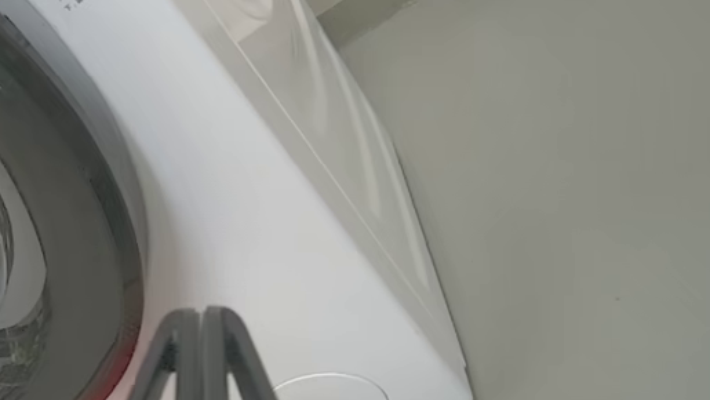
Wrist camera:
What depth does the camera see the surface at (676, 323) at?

51.9 centimeters

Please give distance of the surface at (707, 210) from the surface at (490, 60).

35.9 centimeters

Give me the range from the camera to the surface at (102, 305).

38.1 centimeters

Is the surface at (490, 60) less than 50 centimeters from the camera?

Nope

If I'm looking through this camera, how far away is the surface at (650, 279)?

55.3 centimeters

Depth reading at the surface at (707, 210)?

57.5 centimeters

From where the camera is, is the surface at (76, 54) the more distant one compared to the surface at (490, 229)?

Nope

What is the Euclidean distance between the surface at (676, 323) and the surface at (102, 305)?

38.7 centimeters

